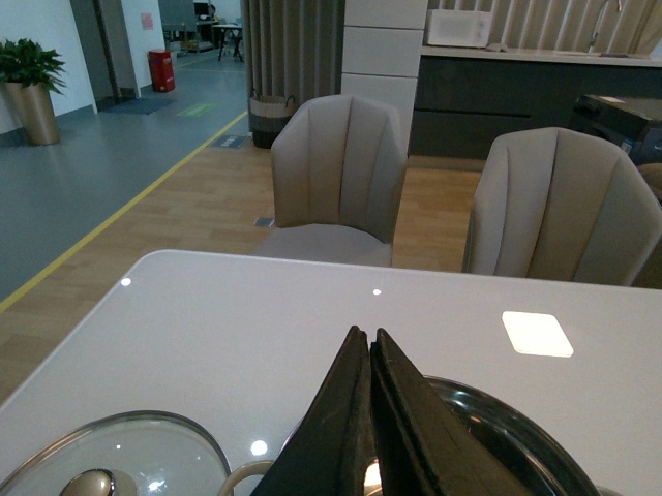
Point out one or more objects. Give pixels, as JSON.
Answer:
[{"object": "glass lid", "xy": [133, 451]}]

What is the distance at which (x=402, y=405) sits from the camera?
0.073 meters

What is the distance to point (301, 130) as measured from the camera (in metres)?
1.342

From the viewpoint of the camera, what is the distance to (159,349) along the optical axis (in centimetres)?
59.0

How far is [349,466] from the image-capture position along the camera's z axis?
0.059 meters

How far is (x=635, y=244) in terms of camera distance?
1.012 m

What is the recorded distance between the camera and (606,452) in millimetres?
460

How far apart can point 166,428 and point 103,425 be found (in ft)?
0.227

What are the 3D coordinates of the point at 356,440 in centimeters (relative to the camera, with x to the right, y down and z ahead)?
(0.4, 2.9, 6.4)

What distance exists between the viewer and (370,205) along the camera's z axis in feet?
4.698

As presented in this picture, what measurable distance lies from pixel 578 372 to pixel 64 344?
730 millimetres

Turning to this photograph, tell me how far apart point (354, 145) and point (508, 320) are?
0.855m

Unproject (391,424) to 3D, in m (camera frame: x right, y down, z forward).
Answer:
(0.011, 0.032, 0.077)

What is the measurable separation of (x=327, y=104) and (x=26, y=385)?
1.090 m

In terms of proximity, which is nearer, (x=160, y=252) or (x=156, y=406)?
(x=156, y=406)

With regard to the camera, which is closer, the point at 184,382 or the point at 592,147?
the point at 184,382

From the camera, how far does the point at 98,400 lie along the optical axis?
1.671 ft

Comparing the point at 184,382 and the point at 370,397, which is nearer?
the point at 370,397
